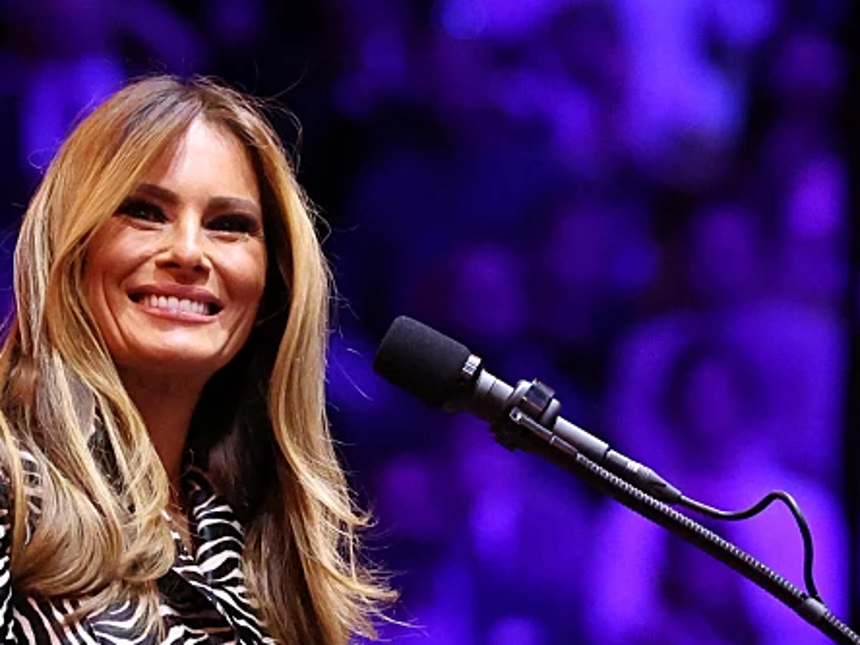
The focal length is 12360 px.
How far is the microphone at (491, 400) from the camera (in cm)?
781.2
